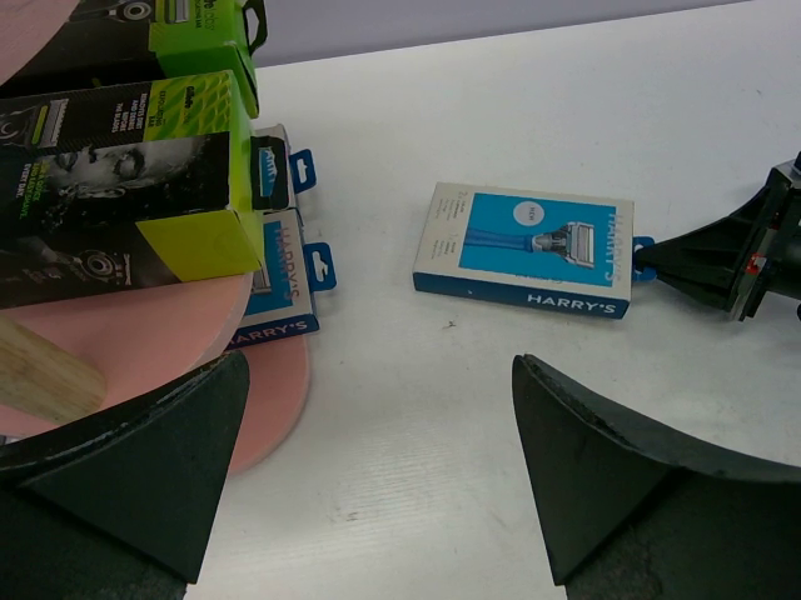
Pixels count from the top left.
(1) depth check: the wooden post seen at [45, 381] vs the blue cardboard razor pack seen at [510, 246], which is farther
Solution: the blue cardboard razor pack
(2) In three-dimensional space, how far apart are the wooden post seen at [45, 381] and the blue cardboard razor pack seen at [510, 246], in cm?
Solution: approximately 37.0cm
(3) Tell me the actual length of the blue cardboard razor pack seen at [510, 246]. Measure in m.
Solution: approximately 0.192m
